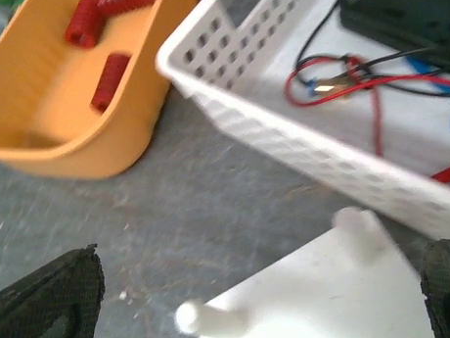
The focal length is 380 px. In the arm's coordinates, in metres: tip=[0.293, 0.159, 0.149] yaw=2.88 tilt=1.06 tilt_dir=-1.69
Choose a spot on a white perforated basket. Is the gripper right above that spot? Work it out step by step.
White perforated basket: at (232, 67)
Going straight down, the gripper lands at: (315, 324)
Gap right in the image ≈ -0.042 m
Gap up in the image ≈ 0.170 m
Image right, in the arm's axes = (cos(yaw), sin(yaw)) = (cos(2.88), sin(2.88)) = (-0.966, 0.259)
Image up, in the arm's axes = (-sin(yaw), cos(yaw)) = (-0.259, -0.966)
Move = gap right · image right + gap up · image up = -0.042 · (-0.966, 0.259) + 0.170 · (-0.259, -0.966) = (-0.003, -0.175) m
Target = tip + move = (0.293, 0.159) + (-0.003, -0.175) = (0.290, -0.016) m
Length of the move = √((-0.003)² + (-0.175)²) = 0.175 m
Lined up (within 0.02 m)? 0.175 ≥ 0.02, so no
